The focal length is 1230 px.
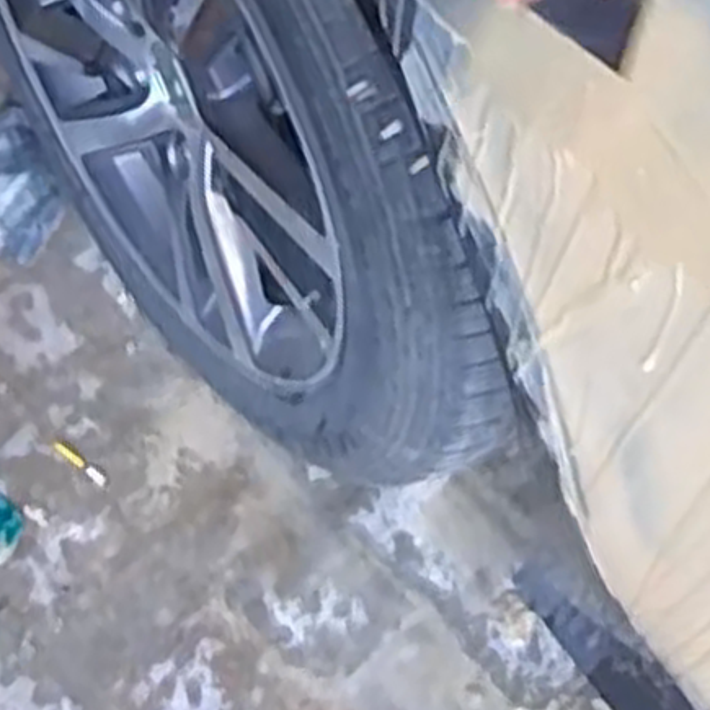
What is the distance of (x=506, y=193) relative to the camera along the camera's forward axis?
419mm

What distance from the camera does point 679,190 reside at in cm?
34.8

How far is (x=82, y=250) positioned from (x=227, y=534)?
0.296m

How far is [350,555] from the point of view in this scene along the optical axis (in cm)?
98.1

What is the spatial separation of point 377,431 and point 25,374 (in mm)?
407

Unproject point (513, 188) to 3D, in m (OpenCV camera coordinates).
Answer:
(0.053, -0.056, 0.414)

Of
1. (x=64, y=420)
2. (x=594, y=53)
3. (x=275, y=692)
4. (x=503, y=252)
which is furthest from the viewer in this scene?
(x=64, y=420)

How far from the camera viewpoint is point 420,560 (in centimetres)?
98.2

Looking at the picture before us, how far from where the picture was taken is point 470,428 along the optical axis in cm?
71.5

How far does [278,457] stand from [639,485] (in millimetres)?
579

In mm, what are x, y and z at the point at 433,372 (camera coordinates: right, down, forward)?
(42, 10, 666)

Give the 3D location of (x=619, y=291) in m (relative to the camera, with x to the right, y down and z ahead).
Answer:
(0.085, -0.020, 0.399)

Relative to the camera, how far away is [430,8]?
0.395 m

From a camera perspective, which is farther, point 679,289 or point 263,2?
point 263,2

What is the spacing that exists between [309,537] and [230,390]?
0.133m

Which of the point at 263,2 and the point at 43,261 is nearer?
the point at 263,2

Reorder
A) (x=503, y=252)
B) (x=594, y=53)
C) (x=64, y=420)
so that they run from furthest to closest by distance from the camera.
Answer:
(x=64, y=420) → (x=503, y=252) → (x=594, y=53)

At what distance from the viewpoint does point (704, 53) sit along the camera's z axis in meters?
0.317

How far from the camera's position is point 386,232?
0.615 m

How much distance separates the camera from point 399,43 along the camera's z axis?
422mm

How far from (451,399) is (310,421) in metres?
0.182

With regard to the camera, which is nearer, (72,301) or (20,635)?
(20,635)

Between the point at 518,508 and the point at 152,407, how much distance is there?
12.40 inches
